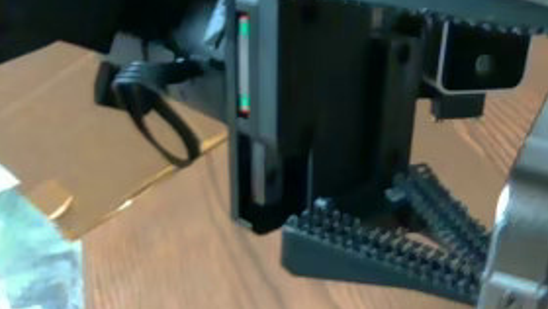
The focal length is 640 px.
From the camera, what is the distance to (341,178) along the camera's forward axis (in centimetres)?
22.4

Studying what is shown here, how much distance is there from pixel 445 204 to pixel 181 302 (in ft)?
1.619

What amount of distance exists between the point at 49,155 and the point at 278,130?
671 millimetres

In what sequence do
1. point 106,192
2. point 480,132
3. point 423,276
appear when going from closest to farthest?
point 423,276 < point 480,132 < point 106,192

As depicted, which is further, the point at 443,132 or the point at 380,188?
the point at 443,132

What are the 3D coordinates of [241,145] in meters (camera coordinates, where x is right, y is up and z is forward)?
(-0.009, 0.003, 0.209)

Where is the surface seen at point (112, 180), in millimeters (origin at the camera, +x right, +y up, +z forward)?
(-197, -35, 843)

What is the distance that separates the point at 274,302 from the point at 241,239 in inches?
4.26

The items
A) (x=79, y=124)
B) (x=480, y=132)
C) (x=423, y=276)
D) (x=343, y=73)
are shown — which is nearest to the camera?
(x=423, y=276)

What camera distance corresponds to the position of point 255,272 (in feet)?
2.090

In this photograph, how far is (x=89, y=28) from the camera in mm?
231

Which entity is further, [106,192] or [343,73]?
[106,192]

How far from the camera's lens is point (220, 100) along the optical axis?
0.718ft

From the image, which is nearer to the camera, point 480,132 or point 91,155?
point 480,132

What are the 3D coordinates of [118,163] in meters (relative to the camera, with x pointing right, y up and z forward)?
(-0.187, -0.013, 0.832)

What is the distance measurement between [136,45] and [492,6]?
142 millimetres

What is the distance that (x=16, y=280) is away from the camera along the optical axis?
2.911ft

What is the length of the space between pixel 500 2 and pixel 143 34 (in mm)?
137

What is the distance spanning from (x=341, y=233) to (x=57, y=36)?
113mm

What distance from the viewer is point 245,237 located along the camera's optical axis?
26.85 inches

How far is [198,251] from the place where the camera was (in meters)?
0.710

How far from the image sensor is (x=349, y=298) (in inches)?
21.47

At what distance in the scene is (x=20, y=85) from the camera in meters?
0.760
